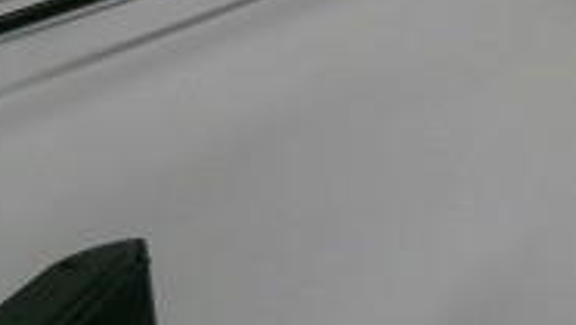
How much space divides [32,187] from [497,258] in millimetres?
115

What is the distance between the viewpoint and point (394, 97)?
7.75 inches

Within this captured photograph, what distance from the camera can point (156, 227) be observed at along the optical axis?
6.57 inches

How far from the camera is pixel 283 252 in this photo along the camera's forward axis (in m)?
0.16

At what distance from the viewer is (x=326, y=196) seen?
0.17 metres

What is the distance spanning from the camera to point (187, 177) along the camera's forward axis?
0.18 meters

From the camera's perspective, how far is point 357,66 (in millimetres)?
206

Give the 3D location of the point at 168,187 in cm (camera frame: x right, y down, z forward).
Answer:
(-2.9, 0.7, 17.5)

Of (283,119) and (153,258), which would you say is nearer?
(153,258)

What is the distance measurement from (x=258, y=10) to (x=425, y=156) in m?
0.08

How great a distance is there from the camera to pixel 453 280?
6.10 inches

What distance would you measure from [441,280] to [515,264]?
0.064 feet

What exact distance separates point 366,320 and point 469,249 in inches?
1.29

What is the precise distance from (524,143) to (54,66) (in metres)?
0.14

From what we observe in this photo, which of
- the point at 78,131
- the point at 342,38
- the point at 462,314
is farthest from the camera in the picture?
the point at 342,38

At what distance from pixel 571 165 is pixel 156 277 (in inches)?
4.46

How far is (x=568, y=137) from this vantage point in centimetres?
18.6

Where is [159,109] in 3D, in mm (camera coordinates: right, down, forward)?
(-34, -14, 194)

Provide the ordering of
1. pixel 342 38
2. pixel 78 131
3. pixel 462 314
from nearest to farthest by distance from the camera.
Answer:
pixel 462 314 < pixel 78 131 < pixel 342 38

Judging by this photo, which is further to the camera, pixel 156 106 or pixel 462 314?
pixel 156 106

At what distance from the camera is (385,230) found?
0.17 meters

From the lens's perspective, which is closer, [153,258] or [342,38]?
[153,258]

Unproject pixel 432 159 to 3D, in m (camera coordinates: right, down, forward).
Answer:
(0.039, -0.001, 0.181)
